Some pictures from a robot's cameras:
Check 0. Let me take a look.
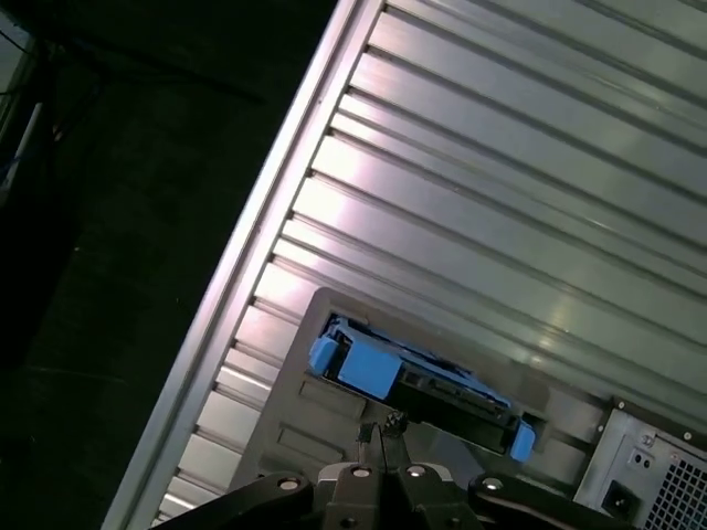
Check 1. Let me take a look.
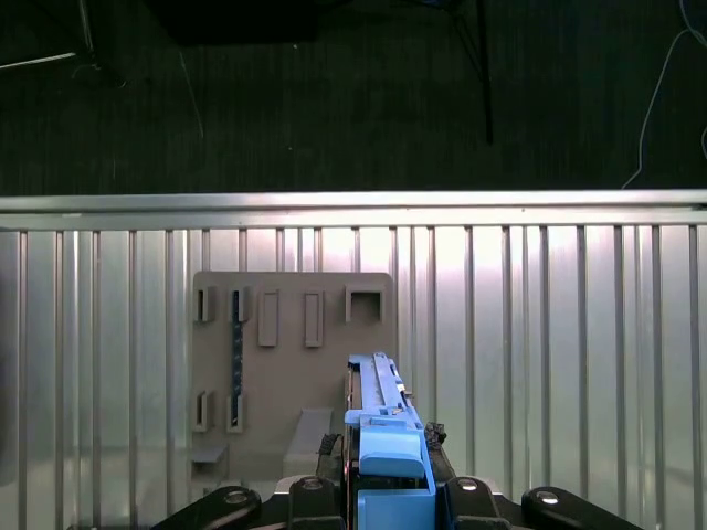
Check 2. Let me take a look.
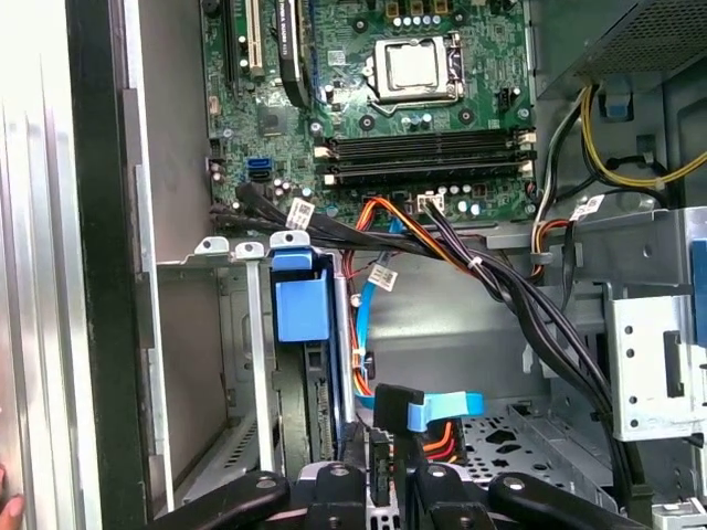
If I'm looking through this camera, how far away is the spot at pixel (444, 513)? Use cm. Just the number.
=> 8.8
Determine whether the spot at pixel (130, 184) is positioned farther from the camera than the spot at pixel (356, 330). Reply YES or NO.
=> NO
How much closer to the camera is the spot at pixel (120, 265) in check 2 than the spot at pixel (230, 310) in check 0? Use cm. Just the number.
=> 19.8
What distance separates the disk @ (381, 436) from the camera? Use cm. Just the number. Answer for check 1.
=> 12.3
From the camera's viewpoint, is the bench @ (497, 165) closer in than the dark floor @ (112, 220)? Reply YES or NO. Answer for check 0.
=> YES
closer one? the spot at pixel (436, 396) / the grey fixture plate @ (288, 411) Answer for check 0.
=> spot at pixel (436, 396)
